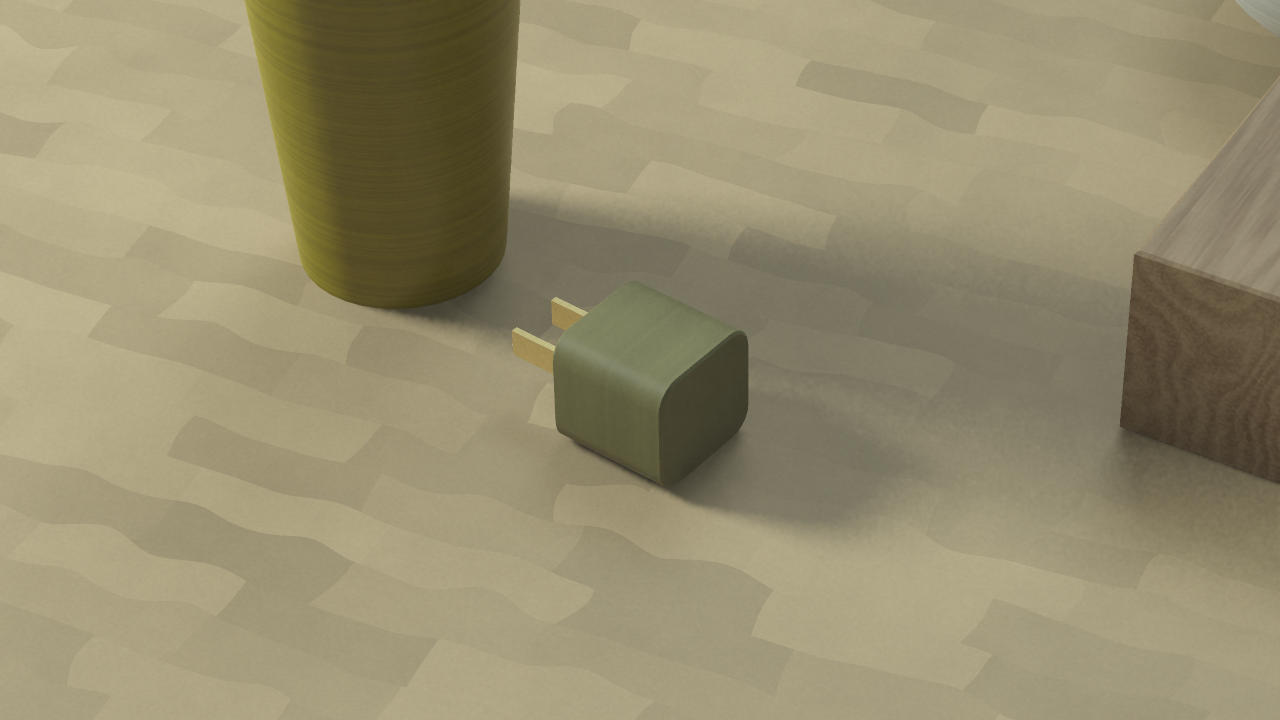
What's the z-distance of the surface at (737, 101) from the camera? Report lengths in cm. Answer: 83.3
What distance separates the plug at (644, 380) from the surface at (376, 75)? Report lengths in cm. Answer: 8.4
What's the camera depth reading for the surface at (452, 277)? Report lengths in cm. Answer: 77.3
The surface at (452, 277) from the surface at (473, 45), distance? Report lengths in cm. Answer: 6.1
Estimate the camera's range to the plug at (644, 380). Report lengths in cm. Answer: 71.3
How far does the camera sit from the surface at (700, 458)? Report lengths in cm. Answer: 73.1
